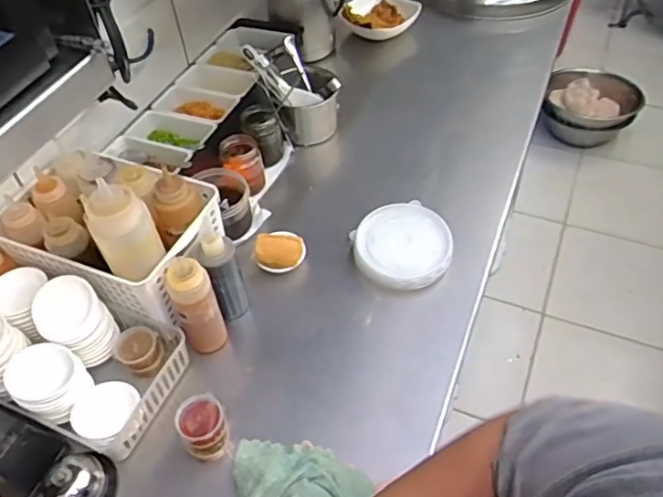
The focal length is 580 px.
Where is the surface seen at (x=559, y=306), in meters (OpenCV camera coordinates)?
(0.678, 0.172, 1.734)

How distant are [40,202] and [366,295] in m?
0.453

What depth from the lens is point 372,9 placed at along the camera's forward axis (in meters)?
1.286

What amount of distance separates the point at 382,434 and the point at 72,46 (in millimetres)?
529

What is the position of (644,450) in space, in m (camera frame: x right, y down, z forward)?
(0.156, 0.101, 0.291)

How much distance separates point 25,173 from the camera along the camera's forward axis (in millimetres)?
784

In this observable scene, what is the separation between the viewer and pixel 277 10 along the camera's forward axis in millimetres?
1155

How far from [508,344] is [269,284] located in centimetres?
105.0

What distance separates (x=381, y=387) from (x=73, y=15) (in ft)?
1.729

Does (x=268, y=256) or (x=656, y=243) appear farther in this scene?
(x=656, y=243)

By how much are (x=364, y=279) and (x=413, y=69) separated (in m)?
0.569

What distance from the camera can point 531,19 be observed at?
134.4 centimetres

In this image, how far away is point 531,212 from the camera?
192.4 centimetres

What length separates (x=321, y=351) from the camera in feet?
2.458

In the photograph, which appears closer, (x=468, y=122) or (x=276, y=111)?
(x=276, y=111)

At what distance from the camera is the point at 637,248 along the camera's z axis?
1.900 meters

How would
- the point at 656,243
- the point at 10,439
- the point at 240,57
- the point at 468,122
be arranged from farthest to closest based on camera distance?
the point at 656,243, the point at 468,122, the point at 240,57, the point at 10,439

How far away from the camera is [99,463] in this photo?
65.5cm

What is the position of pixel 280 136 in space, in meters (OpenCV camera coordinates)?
(-0.086, -0.189, 0.986)

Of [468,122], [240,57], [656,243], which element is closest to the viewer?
[240,57]

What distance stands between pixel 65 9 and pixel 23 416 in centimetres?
44.1

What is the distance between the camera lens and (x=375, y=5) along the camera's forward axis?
127.9cm

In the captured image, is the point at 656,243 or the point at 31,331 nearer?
the point at 31,331
